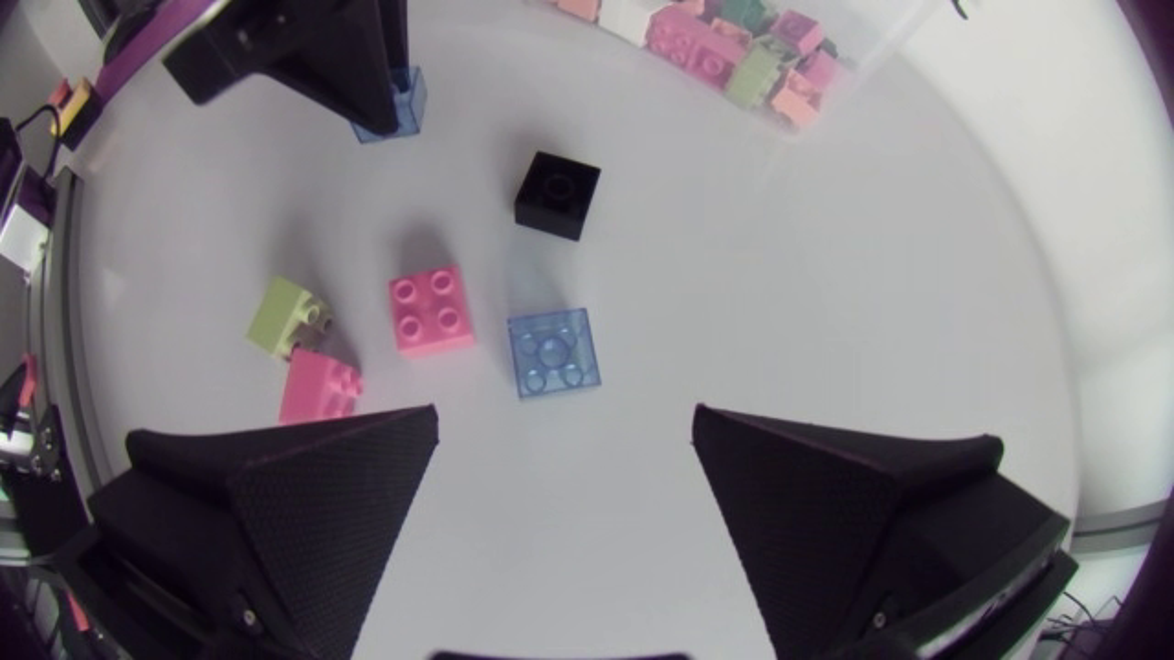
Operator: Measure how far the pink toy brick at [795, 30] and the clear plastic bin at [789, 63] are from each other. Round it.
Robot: 1 inch.
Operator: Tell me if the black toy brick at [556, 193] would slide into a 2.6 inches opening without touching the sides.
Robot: Yep.
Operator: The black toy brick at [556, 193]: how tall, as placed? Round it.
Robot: 1 inch.
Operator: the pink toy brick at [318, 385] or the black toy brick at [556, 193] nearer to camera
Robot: The pink toy brick.
